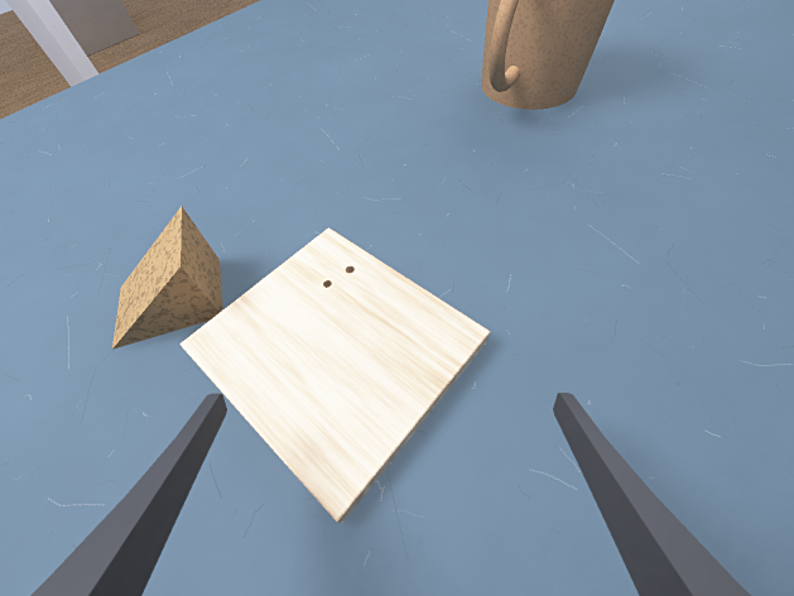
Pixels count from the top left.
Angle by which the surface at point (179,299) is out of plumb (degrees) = 0°
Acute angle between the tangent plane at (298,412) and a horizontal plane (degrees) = 0°
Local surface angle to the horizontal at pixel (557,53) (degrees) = 87°
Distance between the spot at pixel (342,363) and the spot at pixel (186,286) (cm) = 7.8 centimetres
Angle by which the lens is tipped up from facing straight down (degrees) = 34°
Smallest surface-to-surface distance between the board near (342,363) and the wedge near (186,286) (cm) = 0.6 centimetres
